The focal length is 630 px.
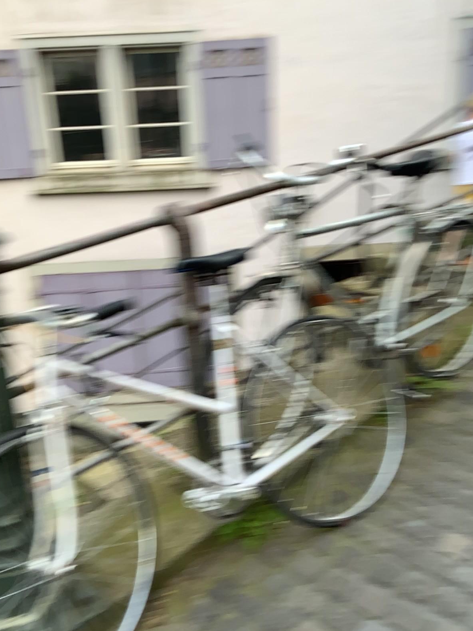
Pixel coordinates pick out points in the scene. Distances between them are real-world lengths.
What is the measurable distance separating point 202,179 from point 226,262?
0.29m

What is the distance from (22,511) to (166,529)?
55 cm

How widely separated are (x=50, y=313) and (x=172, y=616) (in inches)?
36.1

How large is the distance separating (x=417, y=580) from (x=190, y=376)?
88 cm

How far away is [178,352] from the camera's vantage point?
1.96 metres

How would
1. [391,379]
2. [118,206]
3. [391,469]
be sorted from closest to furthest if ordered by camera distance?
[118,206] < [391,469] < [391,379]

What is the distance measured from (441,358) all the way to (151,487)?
1.55 m

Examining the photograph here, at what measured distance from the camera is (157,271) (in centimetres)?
159

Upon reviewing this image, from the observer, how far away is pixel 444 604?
5.62ft

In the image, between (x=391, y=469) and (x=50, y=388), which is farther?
(x=391, y=469)

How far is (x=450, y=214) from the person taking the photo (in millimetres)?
2758

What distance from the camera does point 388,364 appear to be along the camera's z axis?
286 centimetres

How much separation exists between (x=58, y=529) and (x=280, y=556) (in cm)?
71

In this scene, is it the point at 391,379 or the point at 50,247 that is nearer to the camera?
the point at 50,247

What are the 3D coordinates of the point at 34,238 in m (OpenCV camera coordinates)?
(-0.49, -0.19, 1.54)

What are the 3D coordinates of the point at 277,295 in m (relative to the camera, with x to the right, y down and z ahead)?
(0.14, -0.07, 2.18)

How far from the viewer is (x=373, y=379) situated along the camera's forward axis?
2.82m

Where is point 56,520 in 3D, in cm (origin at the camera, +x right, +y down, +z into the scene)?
(-45, 51, 154)

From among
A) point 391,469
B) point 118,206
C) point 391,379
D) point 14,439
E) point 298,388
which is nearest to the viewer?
point 14,439

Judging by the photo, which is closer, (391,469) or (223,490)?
(223,490)

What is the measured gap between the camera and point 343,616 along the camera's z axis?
1695 mm

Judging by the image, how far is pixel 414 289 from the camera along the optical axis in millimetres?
2717

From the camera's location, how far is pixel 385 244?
2546 millimetres
